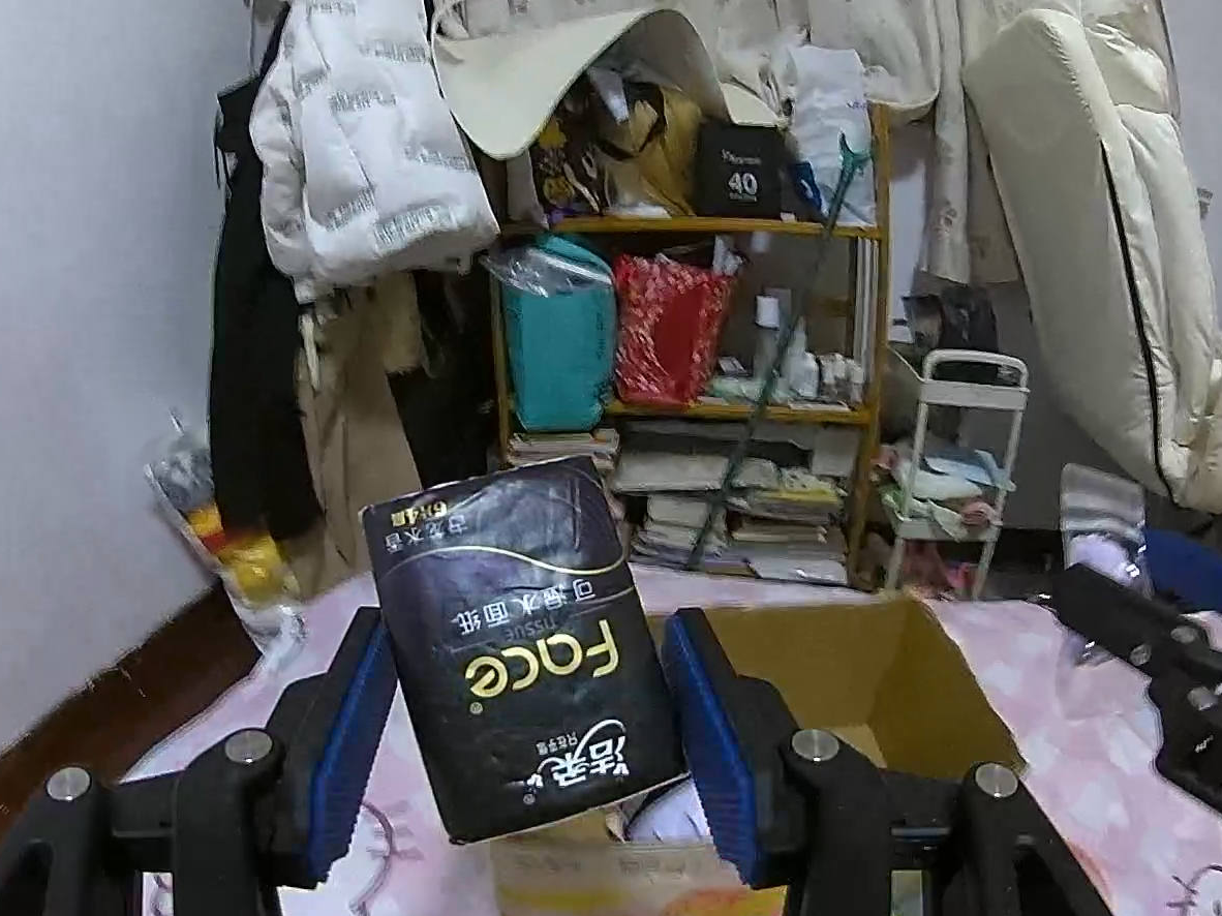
Input: Turn this picture through a half turn: is the cardboard box near 876,673 then on the right or left of it?
A) left B) right
Output: A
Input: Which way should the cardboard box near 876,673 slide to reach the nearer side edge of the photo, right or left?
A) right B) left
Output: A
